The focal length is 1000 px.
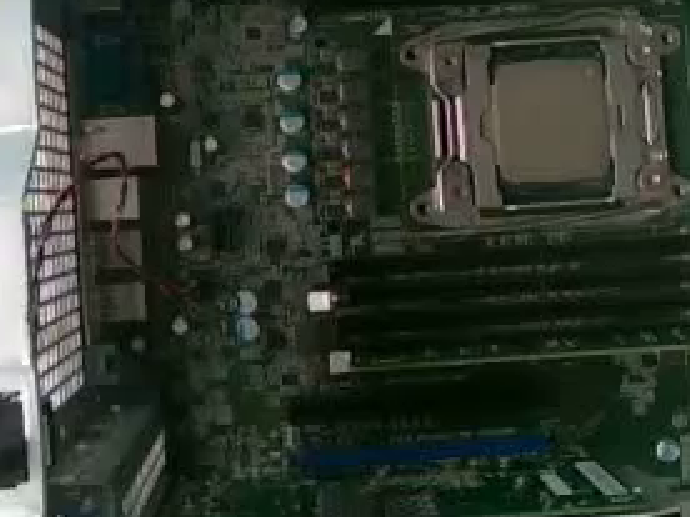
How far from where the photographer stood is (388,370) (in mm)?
359

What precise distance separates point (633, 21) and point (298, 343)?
0.17 meters

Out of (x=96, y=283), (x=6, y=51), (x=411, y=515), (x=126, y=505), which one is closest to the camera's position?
(x=411, y=515)

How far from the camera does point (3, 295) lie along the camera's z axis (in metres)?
0.20

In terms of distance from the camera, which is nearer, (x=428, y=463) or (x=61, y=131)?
(x=61, y=131)

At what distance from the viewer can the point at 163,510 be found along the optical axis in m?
0.34

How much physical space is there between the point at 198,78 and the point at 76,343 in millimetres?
105

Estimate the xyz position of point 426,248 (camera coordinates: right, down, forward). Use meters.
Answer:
(0.029, -0.004, 0.359)

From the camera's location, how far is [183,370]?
358 mm

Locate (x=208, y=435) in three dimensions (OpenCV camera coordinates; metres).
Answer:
(-0.049, 0.063, 0.360)

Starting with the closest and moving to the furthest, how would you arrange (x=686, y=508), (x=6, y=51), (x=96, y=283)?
(x=6, y=51), (x=96, y=283), (x=686, y=508)

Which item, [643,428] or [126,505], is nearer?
[126,505]

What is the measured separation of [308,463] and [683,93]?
0.19 metres

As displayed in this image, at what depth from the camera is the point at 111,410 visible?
12.66 inches

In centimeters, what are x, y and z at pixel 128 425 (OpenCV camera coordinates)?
(-6.6, 5.1, 30.8)

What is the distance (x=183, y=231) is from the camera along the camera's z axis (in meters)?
0.35

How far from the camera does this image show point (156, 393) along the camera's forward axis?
1.155ft

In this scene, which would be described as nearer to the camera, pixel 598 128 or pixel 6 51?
pixel 6 51

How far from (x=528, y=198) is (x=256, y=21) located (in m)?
0.12

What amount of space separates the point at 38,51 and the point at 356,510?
13.2cm

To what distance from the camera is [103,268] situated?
338 mm

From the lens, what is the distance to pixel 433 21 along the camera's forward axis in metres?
0.35

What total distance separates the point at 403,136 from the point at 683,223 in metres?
0.11
